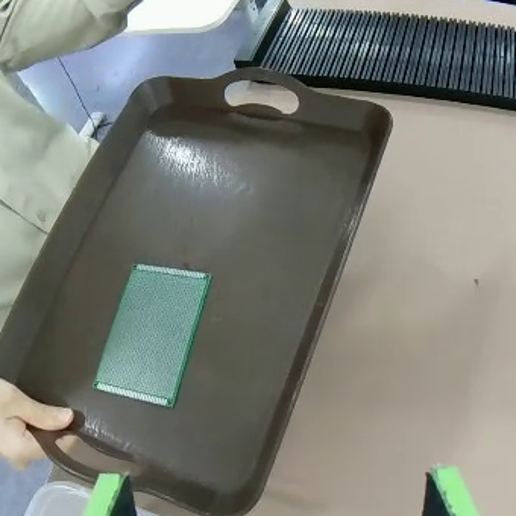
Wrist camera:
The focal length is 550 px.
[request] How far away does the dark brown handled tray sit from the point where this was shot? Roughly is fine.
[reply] The dark brown handled tray sits about 55 cm away.
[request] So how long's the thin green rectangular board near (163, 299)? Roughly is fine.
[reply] It comes to about 13 cm.
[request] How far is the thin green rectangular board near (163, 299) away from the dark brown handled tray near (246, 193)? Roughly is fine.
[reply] The distance is about 14 cm.
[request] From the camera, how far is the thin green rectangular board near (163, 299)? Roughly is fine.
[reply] Roughly 52 cm.
